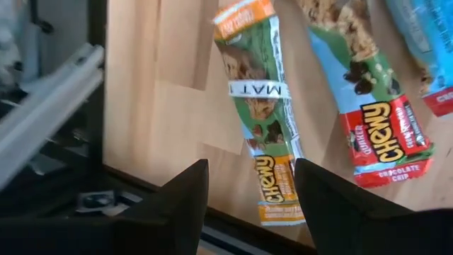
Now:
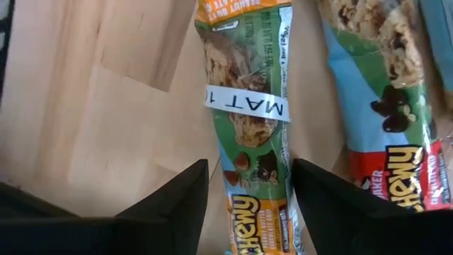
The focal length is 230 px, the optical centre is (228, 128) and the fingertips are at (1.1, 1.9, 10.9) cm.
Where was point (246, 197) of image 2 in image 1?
[264, 157]
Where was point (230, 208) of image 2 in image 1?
[254, 166]
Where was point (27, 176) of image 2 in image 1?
[123, 161]
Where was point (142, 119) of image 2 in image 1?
[190, 112]
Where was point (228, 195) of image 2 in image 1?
[252, 156]
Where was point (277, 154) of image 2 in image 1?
[280, 122]
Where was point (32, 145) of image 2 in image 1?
[124, 142]
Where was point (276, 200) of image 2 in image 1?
[285, 156]
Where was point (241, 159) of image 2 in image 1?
[256, 129]
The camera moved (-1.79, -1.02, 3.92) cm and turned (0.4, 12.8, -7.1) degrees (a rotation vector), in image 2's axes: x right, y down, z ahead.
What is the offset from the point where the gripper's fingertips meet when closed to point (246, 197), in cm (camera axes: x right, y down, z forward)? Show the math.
Match in image 1: (264, 157)
Lens distortion: small
With the camera's turn undone = (264, 157) rotated by (-0.4, -12.8, 7.1) degrees = (209, 159)
Parallax in y = 159 - 197 = -38 px
Pixels from centre = 159 - 128 = 31 px
Depth = (focal length * move down - pixels from centre * move ahead) / parallax = (230 * (-1.02) - 31 * 3.92) / (-38) = (-234.6 - 121.52) / (-38) = -356.12 / (-38) = 9.4 cm
Right of the camera = (x - centre x) * depth / focal length = (246 - 228) * 9.4 / 230 = 0.7 cm
Down from the camera = (y - centre y) * depth / focal length = (197 - 128) * 9.4 / 230 = 2.8 cm
Offset = (right, down, depth) - fingertips = (0.7, 2.8, 9.4) - (1.1, 1.9, 10.9) = (-0.4, 0.9, -1.5) cm
Between the fingers? yes
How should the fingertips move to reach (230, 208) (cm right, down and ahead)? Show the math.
Match in image 1: (254, 166)
Lens distortion: small
With the camera's turn undone = (254, 166) rotated by (-0.4, -12.8, 7.1) degrees = (198, 167)
Parallax in y = 167 - 208 = -41 px
Pixels from centre = 167 - 128 = 39 px
Depth = (focal length * move down - pixels from centre * move ahead) / parallax = (230 * (-1.02) - 39 * 3.92) / (-41) = (-234.6 - 152.88) / (-41) = -387.48 / (-41) = 9.5 cm
Right of the camera = (x - centre x) * depth / focal length = (230 - 228) * 9.5 / 230 = 0.1 cm
Down from the camera = (y - centre y) * depth / focal length = (208 - 128) * 9.5 / 230 = 3.3 cm
Offset = (right, down, depth) - fingertips = (0.1, 3.3, 9.5) - (1.1, 1.9, 10.9) = (-1.0, 1.4, -1.4) cm
Between the fingers? yes
